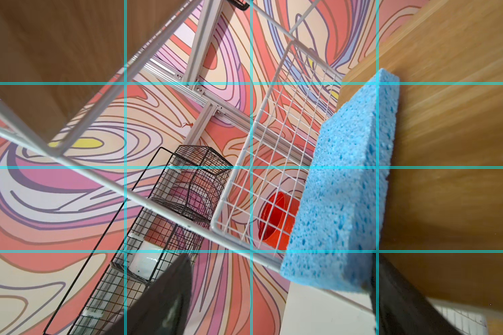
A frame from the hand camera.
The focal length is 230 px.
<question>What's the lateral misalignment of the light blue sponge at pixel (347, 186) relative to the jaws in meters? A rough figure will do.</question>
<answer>Right by 0.04 m</answer>
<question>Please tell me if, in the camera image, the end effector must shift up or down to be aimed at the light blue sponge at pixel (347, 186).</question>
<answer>Up</answer>
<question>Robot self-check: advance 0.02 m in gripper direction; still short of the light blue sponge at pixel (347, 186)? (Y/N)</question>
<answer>Y</answer>
